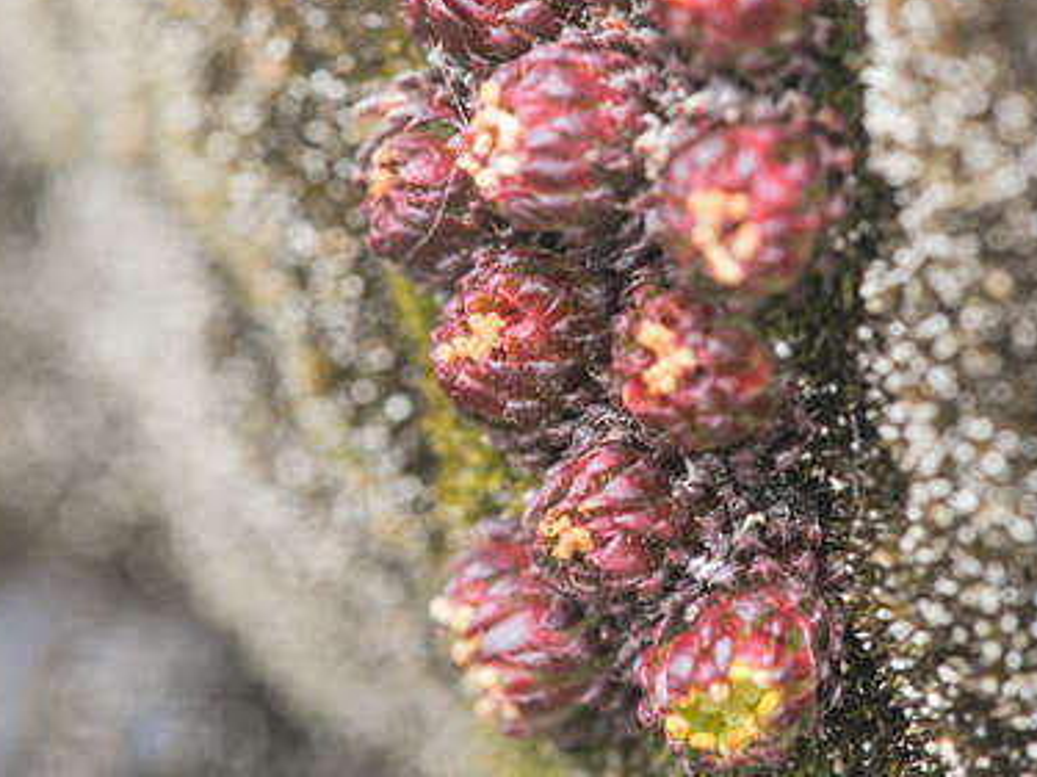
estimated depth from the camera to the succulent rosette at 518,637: 10.8 centimeters
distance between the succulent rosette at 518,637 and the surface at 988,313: 3.2 centimeters
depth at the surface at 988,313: 9.3 centimeters
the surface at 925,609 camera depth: 9.8 centimeters
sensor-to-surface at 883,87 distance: 9.4 centimeters
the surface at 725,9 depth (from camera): 9.3 centimeters
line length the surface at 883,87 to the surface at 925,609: 2.6 centimeters
